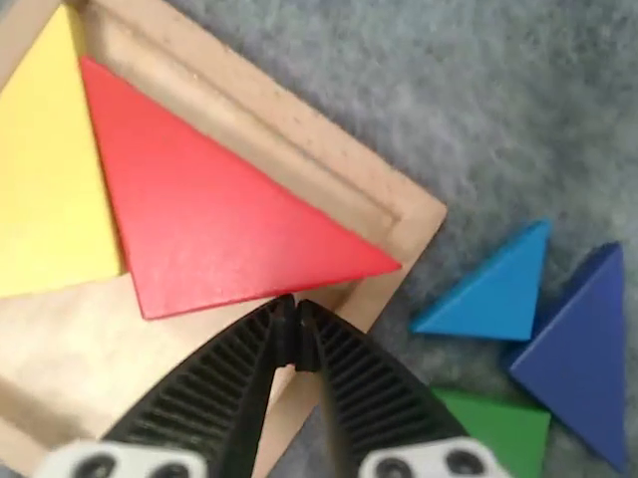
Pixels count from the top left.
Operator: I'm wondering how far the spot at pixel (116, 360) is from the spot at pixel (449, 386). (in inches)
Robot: 3.7
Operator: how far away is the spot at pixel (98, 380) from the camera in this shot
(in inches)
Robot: 4.9
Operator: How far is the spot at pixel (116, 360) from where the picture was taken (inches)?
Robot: 4.9
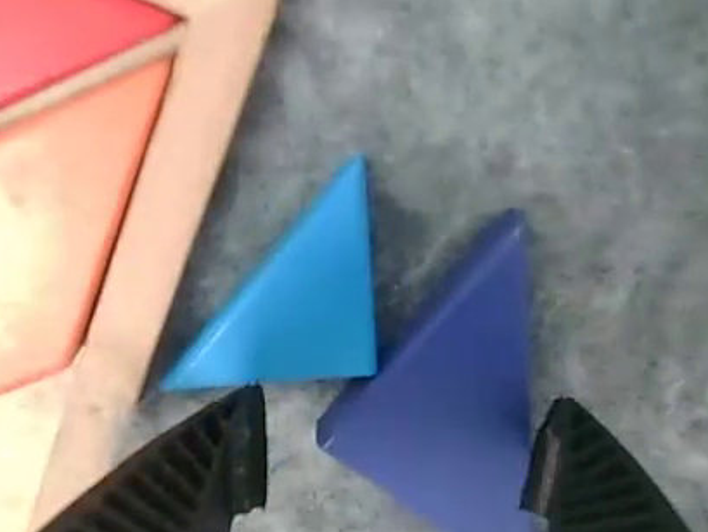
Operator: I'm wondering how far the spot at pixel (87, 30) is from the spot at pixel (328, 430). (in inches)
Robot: 2.7
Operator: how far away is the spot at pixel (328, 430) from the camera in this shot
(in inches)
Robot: 4.9
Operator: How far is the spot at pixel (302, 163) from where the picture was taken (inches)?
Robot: 4.5
